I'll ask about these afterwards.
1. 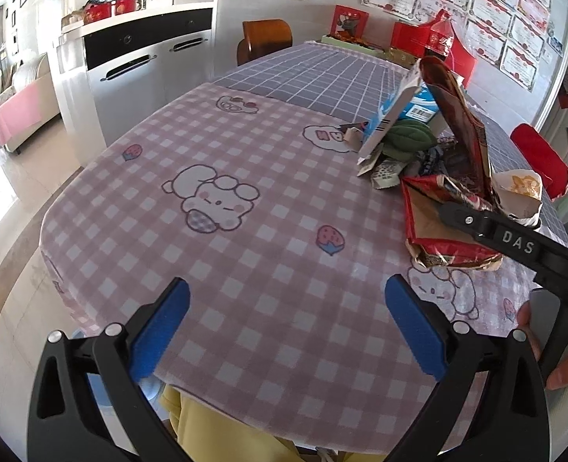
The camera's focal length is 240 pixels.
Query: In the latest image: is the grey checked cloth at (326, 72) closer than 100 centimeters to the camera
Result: Yep.
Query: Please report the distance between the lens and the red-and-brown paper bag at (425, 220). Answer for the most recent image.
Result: 17.6 centimeters.
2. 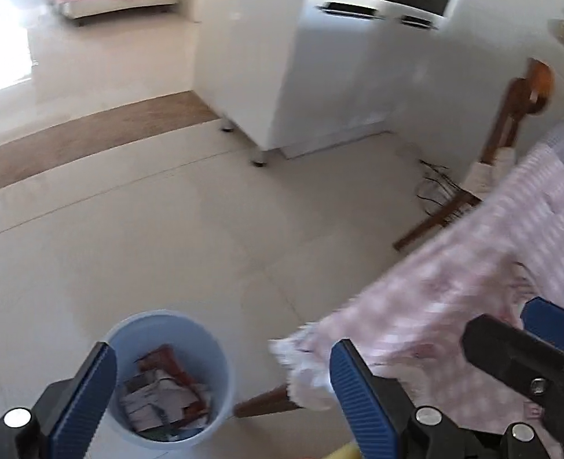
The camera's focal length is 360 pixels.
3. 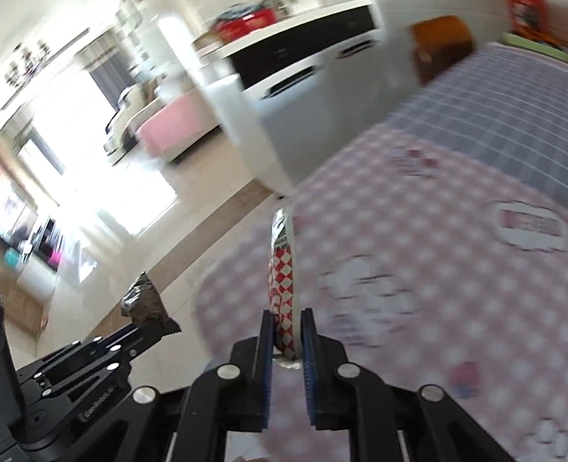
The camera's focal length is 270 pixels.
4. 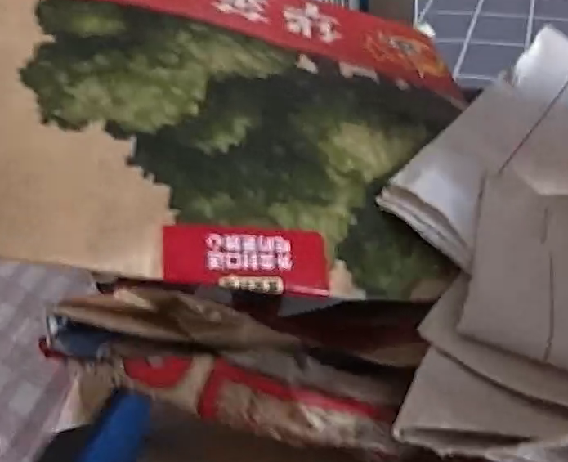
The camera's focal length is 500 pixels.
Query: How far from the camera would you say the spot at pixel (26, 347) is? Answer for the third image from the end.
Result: 66.4 centimeters.
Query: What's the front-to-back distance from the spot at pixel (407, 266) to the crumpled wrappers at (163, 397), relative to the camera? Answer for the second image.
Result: 32.3 centimeters.
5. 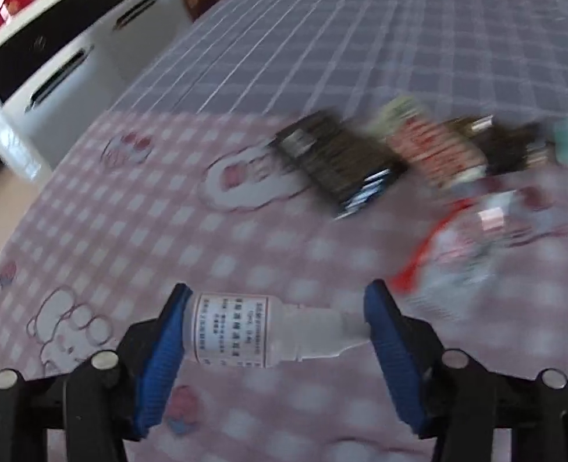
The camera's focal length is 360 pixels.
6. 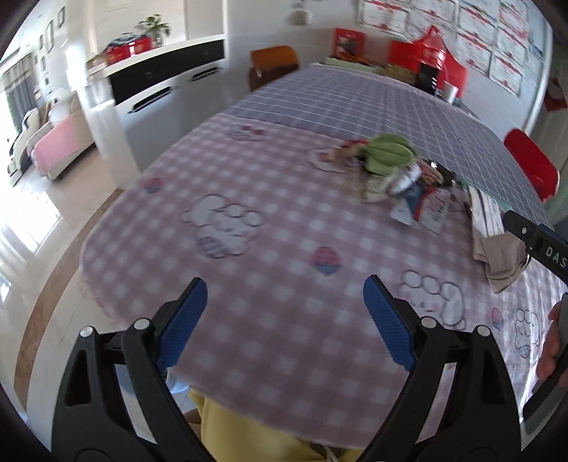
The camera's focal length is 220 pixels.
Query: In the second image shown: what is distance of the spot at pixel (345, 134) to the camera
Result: 149.1 centimeters.
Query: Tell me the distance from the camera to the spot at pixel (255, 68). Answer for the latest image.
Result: 60.3 centimeters.
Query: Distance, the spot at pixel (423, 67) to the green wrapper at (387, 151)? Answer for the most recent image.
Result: 84.1 centimeters.
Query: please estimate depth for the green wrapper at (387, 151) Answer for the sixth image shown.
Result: 24.2 centimeters.
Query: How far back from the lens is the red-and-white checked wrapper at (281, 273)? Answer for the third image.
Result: 12.0 centimeters.
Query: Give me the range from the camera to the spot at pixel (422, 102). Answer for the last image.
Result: 55.6 centimeters.
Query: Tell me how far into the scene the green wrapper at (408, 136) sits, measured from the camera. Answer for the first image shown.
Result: 20.9 centimeters.
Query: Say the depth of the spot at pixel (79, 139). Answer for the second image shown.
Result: 116.1 centimeters.
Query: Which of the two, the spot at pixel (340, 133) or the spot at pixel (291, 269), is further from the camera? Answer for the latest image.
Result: The spot at pixel (340, 133).
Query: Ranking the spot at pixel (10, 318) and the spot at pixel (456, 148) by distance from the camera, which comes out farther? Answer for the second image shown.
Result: The spot at pixel (456, 148).
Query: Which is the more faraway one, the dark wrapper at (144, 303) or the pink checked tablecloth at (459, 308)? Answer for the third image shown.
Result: The dark wrapper.
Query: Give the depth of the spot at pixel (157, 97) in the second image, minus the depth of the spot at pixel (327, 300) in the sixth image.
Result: 129.2 centimeters.
